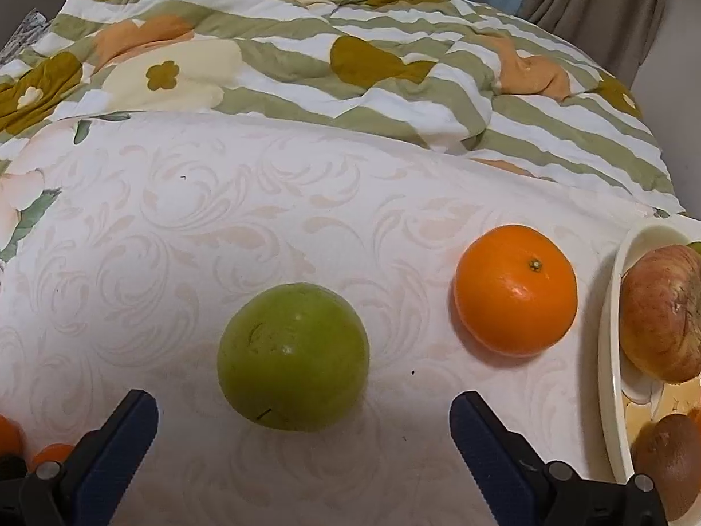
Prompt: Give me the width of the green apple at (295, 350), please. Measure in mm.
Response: About 51 mm

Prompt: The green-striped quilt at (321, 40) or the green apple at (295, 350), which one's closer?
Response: The green apple

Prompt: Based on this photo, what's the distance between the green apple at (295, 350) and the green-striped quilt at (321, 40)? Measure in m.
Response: About 0.601 m

